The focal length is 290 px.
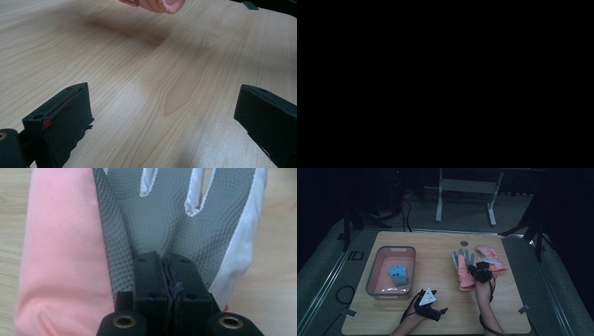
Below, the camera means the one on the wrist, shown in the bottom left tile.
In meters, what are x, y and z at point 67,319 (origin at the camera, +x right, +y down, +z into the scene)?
(-0.037, 0.031, 0.127)

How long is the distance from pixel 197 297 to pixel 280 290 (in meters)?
0.148

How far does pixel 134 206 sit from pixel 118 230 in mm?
29

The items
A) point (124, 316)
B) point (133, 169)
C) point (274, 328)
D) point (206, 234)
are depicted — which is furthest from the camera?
point (274, 328)

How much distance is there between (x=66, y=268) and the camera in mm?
130

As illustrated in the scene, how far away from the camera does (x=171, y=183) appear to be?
0.461ft

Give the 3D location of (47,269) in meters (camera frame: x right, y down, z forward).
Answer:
(-0.048, 0.008, 0.132)

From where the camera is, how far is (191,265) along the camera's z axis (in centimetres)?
9.7

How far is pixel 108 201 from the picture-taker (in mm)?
124

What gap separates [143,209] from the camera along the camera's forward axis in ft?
0.455

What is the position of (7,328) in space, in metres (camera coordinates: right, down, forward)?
(-0.113, 0.061, 0.219)

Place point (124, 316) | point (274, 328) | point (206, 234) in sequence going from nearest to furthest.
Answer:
point (124, 316) → point (206, 234) → point (274, 328)

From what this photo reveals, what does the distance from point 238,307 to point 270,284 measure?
1.16 inches

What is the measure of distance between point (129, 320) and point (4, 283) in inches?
8.39

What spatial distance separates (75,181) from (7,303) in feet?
0.496

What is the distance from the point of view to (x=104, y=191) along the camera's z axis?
0.417ft

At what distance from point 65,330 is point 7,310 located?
13.2 centimetres

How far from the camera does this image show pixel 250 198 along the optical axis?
12.0 cm

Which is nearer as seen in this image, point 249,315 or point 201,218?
point 201,218

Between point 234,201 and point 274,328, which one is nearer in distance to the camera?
point 234,201

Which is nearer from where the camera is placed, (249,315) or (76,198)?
(76,198)

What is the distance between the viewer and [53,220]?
135 mm

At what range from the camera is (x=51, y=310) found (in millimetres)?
130
